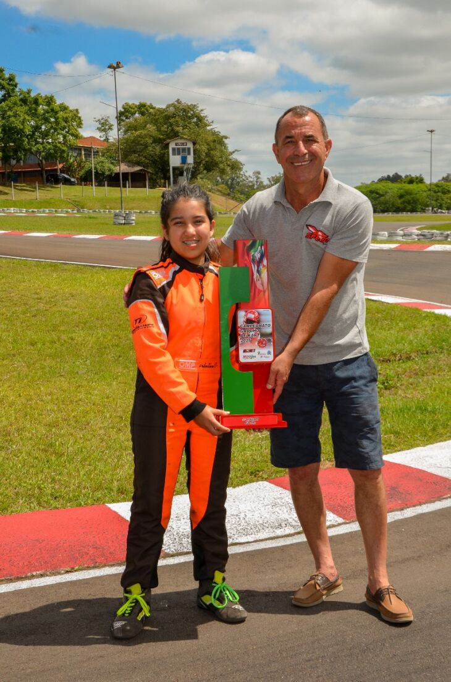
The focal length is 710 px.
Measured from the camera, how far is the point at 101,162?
77562 millimetres

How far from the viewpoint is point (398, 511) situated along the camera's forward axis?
14.6ft

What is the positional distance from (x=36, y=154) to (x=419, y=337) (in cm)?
7022

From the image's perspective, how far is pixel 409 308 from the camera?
38.3ft

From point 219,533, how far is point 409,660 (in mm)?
957

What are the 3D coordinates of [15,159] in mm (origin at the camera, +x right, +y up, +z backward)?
(-20994, 18119, -71375)

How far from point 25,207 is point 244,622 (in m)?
52.4

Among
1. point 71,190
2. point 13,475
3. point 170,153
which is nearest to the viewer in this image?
point 13,475

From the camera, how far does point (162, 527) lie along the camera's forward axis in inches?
126

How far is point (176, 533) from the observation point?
414 cm

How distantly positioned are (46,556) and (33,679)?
1087 millimetres

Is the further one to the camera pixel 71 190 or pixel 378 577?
pixel 71 190

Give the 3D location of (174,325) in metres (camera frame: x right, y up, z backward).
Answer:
(-0.22, 0.07, -3.06)

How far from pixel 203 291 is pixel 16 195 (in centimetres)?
6562

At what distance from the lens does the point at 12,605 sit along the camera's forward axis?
334cm

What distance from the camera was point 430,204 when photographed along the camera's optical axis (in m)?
78.2

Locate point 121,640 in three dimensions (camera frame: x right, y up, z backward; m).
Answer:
(-0.44, -1.28, -3.04)

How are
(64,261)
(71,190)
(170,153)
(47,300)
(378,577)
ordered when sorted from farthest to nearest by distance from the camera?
(71,190), (170,153), (64,261), (47,300), (378,577)

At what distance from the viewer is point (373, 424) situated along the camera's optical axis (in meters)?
3.27

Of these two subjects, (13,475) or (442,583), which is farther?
(13,475)

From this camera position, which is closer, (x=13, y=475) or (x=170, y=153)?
(x=13, y=475)

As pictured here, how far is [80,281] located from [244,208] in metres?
10.4

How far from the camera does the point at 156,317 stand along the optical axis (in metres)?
3.00
